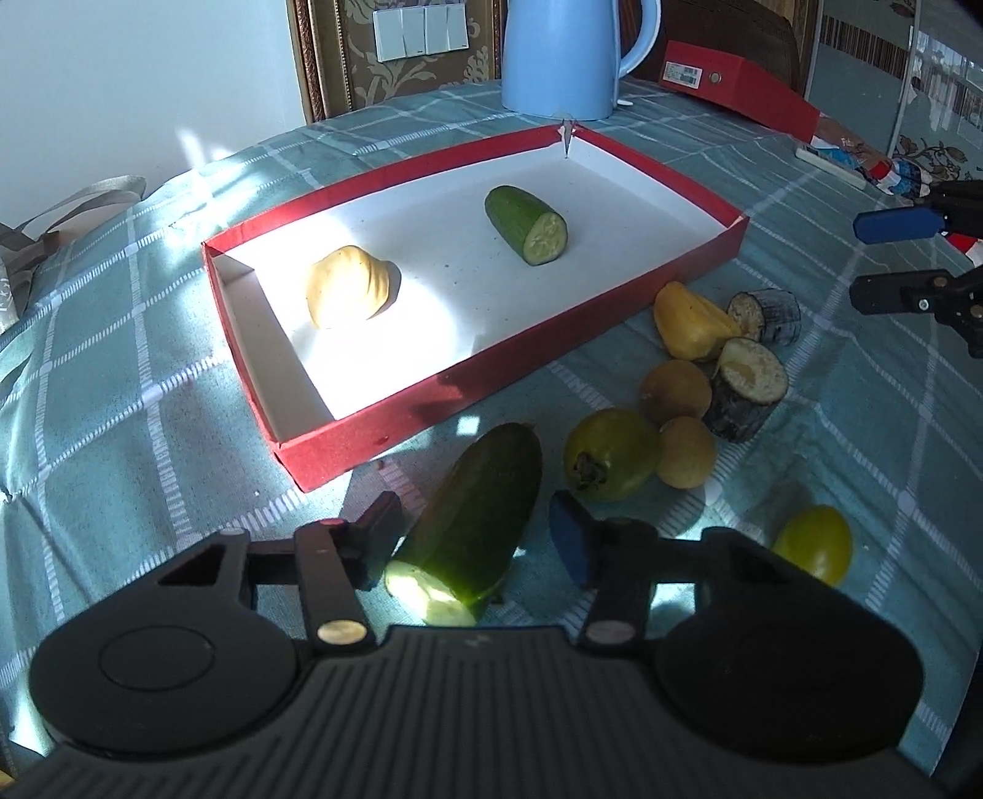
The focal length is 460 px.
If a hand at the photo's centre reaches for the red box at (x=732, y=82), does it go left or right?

right

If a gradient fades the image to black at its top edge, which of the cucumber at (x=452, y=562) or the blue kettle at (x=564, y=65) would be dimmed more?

the blue kettle

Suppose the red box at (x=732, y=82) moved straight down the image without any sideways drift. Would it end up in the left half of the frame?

no

